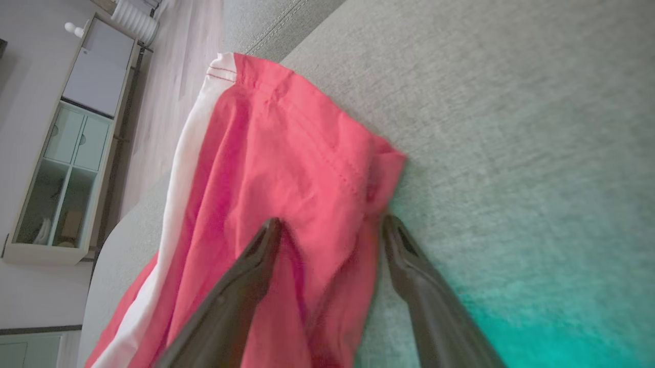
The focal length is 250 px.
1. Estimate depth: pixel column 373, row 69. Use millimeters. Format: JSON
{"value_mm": 126}
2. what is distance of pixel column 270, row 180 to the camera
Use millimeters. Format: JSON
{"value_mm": 116}
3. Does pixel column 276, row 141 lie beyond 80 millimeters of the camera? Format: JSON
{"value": true}
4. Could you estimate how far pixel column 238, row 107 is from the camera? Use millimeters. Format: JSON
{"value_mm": 144}
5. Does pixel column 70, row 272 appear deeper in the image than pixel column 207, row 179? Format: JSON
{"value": true}
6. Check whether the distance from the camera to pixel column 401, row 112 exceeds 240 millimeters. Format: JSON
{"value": false}
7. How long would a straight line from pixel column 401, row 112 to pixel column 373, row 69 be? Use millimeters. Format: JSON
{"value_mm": 35}
